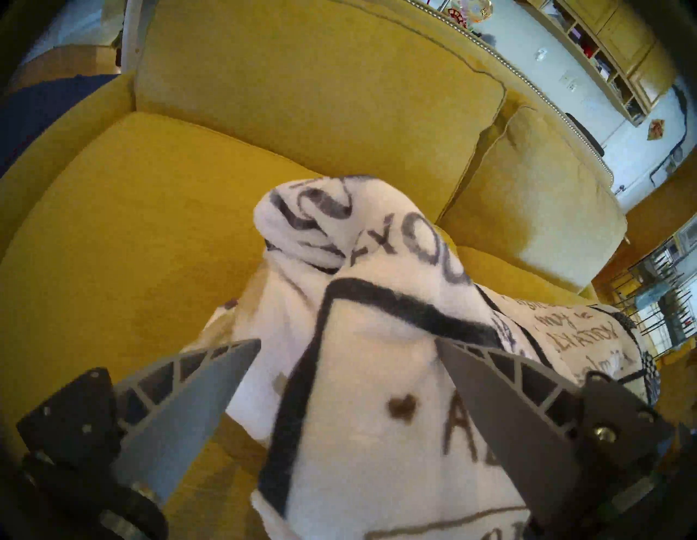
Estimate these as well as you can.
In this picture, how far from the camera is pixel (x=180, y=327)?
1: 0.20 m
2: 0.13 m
1: 0.20 m
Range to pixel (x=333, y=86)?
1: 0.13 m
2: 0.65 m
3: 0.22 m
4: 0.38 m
4: 0.38 m
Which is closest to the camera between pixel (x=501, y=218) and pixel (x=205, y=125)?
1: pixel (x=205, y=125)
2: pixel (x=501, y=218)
1: pixel (x=205, y=125)
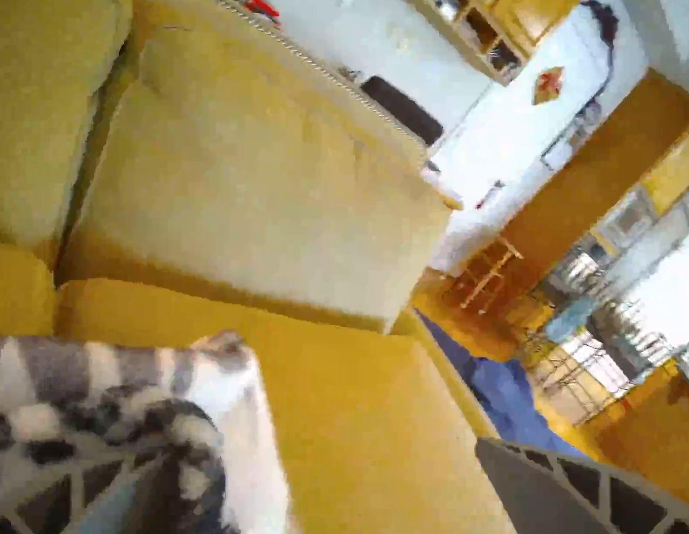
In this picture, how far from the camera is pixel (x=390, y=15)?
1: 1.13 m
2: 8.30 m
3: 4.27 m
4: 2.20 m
4: 2.20 m
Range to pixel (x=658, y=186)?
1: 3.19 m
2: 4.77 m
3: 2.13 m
1: 3.19 m
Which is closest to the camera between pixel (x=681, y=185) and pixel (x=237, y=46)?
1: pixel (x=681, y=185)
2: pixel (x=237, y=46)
2: pixel (x=237, y=46)
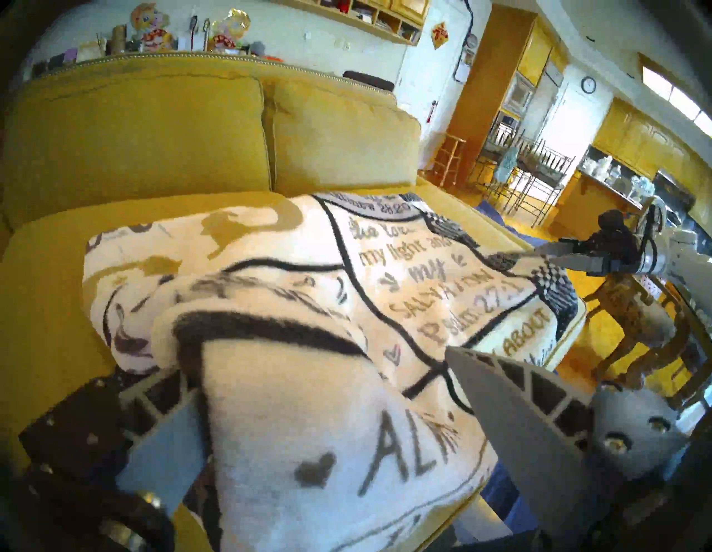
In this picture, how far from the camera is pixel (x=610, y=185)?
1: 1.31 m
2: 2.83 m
2: 2.83 m
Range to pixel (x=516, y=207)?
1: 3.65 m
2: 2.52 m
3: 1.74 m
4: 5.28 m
1: 3.65 m
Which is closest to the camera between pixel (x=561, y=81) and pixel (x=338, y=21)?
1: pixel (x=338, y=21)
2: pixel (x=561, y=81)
1: pixel (x=338, y=21)
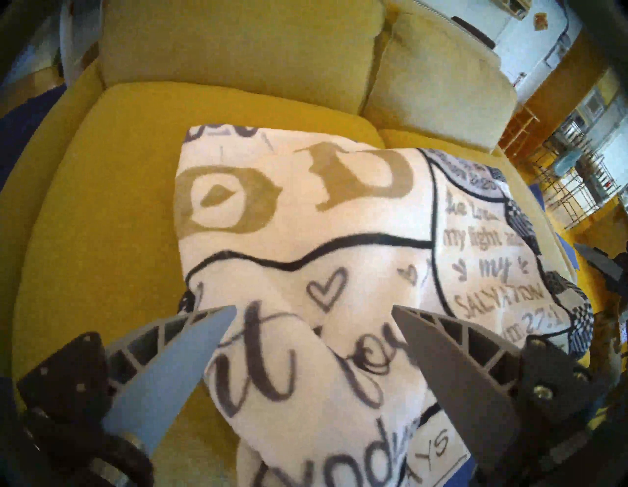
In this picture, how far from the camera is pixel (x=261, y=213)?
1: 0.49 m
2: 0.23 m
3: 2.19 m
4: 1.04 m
2: 0.23 m
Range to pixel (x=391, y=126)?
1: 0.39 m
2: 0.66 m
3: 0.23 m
2: 0.66 m
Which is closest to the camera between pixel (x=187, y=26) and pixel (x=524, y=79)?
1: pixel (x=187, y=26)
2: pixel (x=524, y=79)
1: pixel (x=187, y=26)
